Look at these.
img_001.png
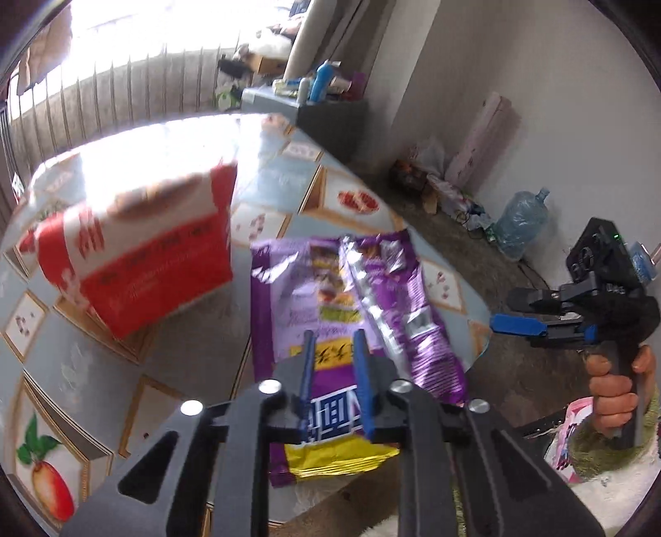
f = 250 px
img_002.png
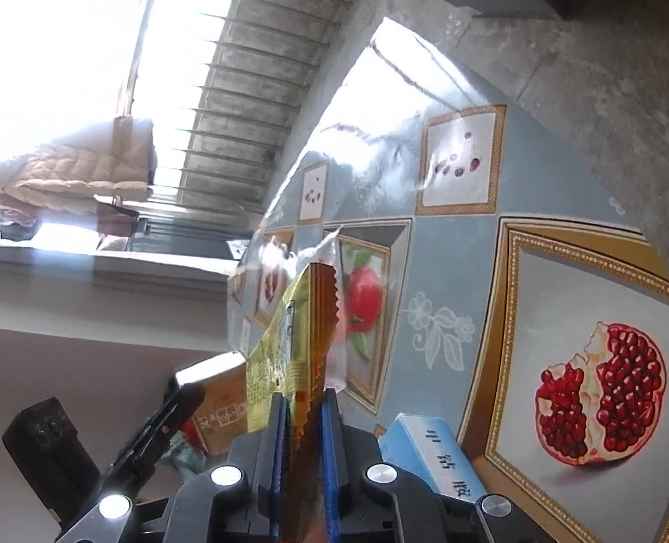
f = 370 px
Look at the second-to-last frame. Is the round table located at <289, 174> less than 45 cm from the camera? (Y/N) Y
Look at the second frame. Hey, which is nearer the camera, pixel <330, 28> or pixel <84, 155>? pixel <84, 155>
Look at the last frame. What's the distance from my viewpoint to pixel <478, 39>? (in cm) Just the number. 81.4
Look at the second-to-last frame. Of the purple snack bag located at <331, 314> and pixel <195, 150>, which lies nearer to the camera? purple snack bag located at <331, 314>
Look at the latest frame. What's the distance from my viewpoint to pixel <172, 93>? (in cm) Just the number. 192.0
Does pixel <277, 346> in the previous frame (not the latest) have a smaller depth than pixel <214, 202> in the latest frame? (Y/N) Y
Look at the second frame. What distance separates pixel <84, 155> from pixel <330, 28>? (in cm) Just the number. 155.4
